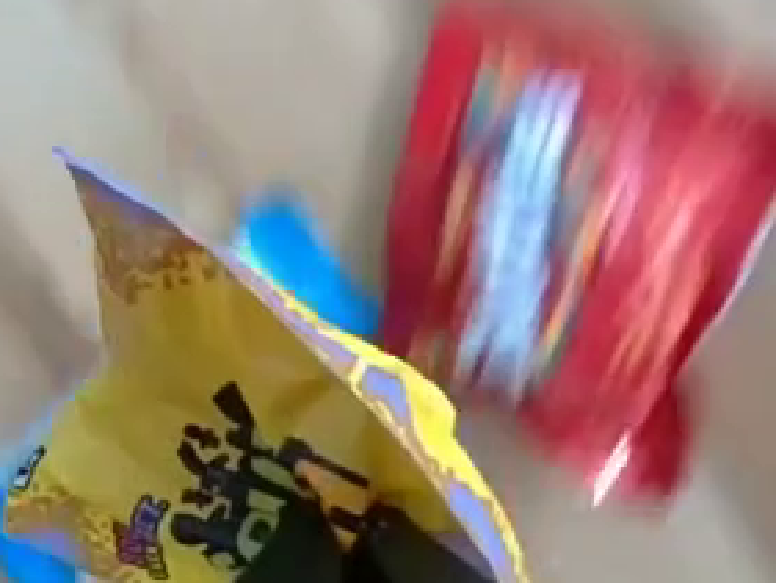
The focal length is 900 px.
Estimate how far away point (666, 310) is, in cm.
16.5
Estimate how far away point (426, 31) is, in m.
0.17
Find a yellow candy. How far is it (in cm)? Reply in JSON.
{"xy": [211, 457], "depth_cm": 10.6}
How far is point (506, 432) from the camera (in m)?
0.18
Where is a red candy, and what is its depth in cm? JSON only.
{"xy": [584, 222], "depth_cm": 16.4}
